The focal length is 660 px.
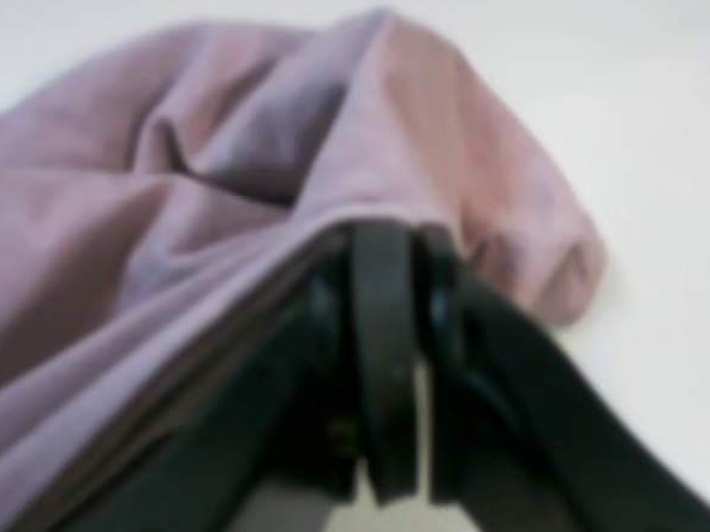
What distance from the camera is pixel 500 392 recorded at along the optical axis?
79 millimetres

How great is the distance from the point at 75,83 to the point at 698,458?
188 millimetres

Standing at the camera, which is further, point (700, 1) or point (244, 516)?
point (700, 1)

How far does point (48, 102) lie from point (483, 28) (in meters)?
0.119

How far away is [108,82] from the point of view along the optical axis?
17.4 cm

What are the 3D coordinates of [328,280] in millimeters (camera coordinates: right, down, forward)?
(-4, 2, 99)

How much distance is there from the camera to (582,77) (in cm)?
19.4

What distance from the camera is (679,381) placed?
17.1 cm

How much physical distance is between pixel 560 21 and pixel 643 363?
0.104 m

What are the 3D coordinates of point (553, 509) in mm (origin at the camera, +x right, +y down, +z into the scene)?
(20, 25, 64)

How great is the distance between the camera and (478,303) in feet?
0.307

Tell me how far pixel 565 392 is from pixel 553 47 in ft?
0.483

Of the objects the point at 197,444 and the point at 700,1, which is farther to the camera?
the point at 700,1

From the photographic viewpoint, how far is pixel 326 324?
93mm

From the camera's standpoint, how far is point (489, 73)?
0.192 m

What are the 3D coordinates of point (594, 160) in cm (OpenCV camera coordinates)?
(6.9, -3.0, 18.7)

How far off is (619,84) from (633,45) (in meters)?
0.015

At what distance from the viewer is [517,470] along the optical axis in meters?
0.074

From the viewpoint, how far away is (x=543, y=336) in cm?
8.7

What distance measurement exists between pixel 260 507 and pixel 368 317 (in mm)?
32
